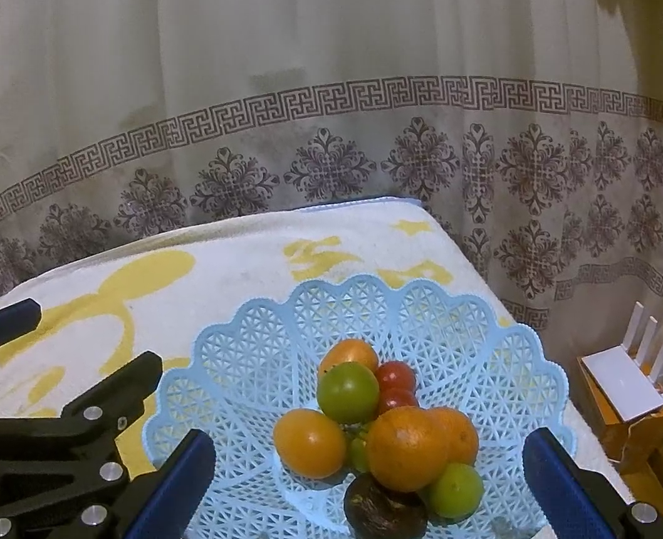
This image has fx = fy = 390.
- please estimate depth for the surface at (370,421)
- 19.2 centimeters
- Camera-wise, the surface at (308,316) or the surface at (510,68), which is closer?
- the surface at (308,316)
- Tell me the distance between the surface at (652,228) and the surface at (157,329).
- 97.5 centimeters
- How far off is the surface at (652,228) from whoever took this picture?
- 66.0 centimeters
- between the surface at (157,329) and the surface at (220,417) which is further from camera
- the surface at (157,329)
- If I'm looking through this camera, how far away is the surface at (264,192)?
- 63.0 centimeters
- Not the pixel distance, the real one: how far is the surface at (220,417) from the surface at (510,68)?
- 56.2 centimeters
